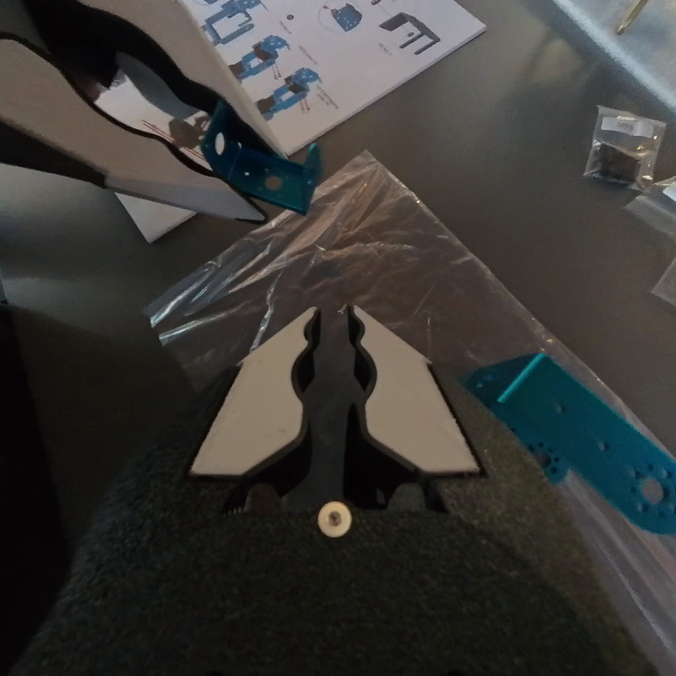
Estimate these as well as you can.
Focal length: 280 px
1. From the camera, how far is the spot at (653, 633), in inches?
5.1 inches
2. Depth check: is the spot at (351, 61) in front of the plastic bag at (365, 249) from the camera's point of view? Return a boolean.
false
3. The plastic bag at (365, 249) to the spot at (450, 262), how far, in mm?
52 millimetres
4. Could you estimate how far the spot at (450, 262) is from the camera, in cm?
17.1 centimetres
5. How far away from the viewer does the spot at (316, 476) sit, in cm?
14.7 centimetres
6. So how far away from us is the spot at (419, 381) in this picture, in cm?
8.8 centimetres
